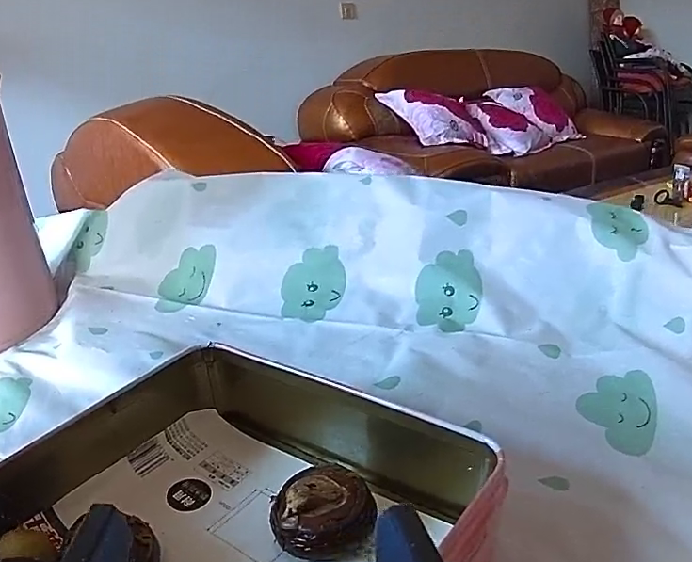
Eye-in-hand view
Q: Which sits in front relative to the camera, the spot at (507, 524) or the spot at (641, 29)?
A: The spot at (507, 524).
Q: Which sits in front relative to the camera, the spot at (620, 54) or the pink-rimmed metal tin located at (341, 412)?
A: The pink-rimmed metal tin located at (341, 412).
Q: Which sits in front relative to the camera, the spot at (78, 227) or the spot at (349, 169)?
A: The spot at (78, 227).
